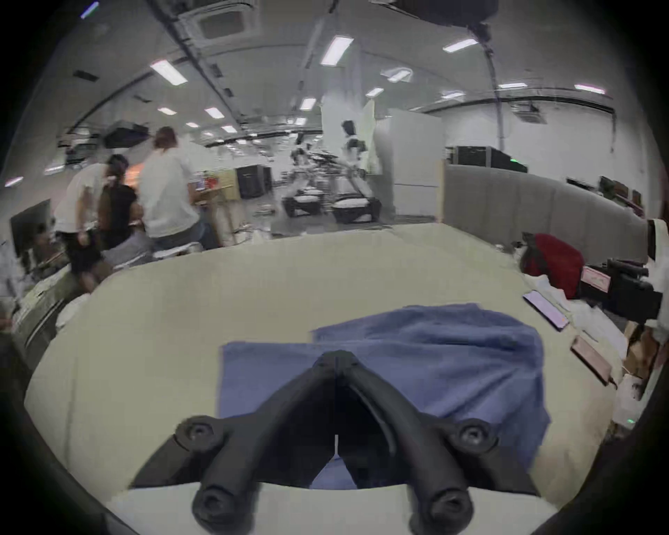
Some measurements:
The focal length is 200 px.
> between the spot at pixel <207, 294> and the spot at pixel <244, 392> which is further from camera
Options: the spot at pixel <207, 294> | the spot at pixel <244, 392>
the spot at pixel <207, 294>
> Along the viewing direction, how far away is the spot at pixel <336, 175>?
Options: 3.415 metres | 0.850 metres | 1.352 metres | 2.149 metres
3.415 metres
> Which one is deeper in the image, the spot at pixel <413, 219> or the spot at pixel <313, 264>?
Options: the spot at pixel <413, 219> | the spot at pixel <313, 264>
the spot at pixel <413, 219>
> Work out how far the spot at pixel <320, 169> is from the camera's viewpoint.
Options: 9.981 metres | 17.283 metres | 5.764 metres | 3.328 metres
3.328 metres
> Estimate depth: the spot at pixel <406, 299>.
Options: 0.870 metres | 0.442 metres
0.442 metres
